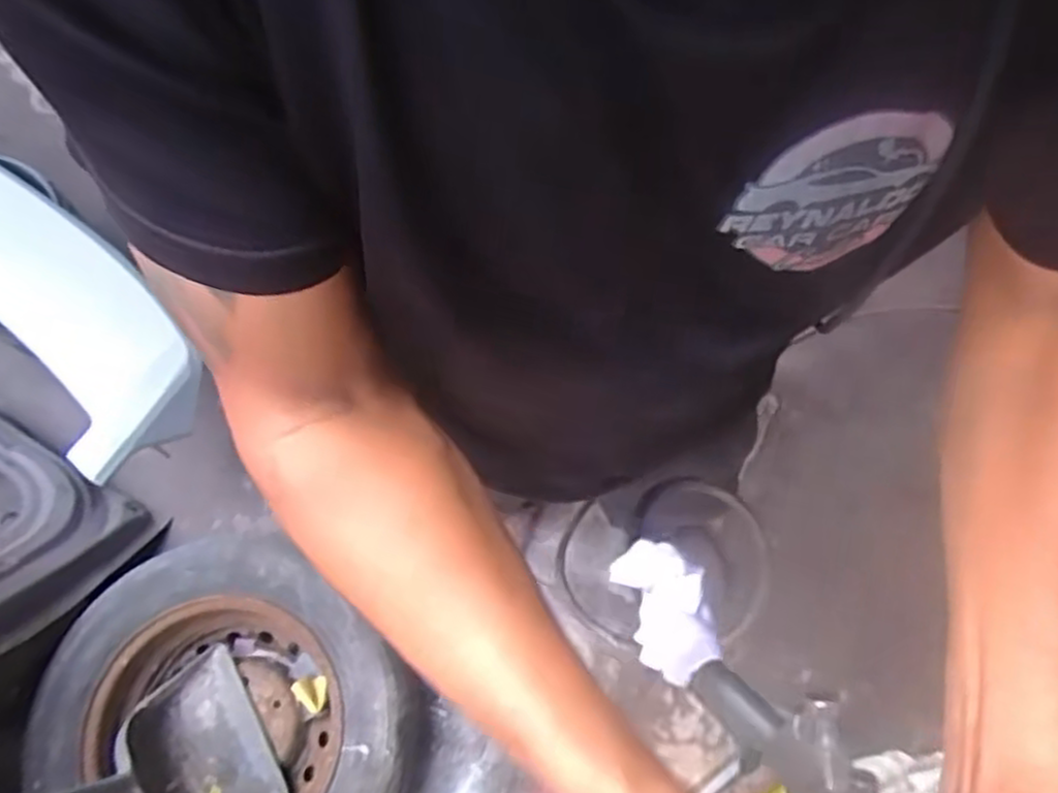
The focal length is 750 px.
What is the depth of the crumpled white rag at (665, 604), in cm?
48.2
